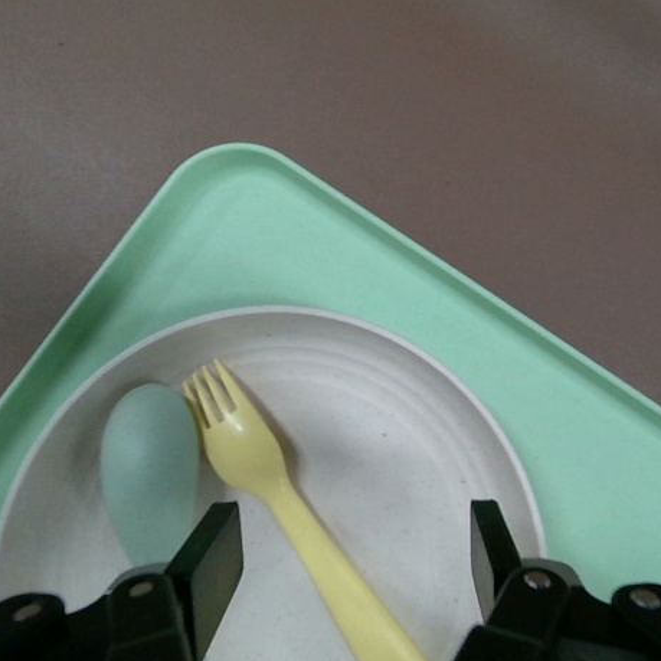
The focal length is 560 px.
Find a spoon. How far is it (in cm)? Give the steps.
Pixel: (149, 455)
Endpoints: (100, 475), (198, 475)
Span in the image = 198 − 100 = 98 px
True span ≈ 3.4 cm
Distance from the camera = focal length × true span ÷ span in the image = 560 × 3.4 ÷ 98 = 19.4 cm
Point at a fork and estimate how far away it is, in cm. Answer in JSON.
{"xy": [274, 484], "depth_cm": 21.2}
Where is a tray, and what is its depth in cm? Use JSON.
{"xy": [605, 450], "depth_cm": 23.1}
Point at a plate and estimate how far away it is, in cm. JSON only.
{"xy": [403, 435], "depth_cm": 22.5}
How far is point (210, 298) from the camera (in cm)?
23.5
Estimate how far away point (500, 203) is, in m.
0.25
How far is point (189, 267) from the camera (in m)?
0.24
